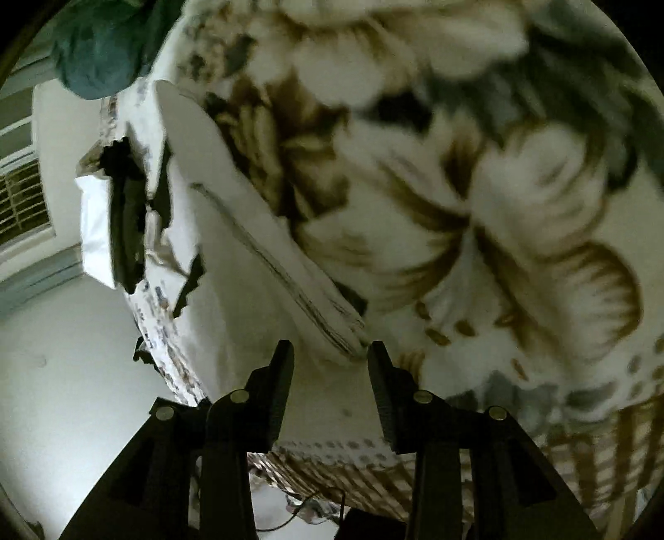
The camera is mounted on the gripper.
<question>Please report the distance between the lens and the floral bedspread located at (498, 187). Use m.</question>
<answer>I'd estimate 0.083m.</answer>
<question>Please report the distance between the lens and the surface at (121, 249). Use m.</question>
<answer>I'd estimate 0.429m.</answer>
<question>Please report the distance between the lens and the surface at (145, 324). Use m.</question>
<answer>I'd estimate 0.751m.</answer>
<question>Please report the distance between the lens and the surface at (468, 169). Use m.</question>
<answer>I'd estimate 0.089m.</answer>
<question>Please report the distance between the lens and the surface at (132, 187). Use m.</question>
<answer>I'd estimate 0.349m.</answer>
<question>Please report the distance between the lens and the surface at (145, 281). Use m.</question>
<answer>I'd estimate 0.557m.</answer>
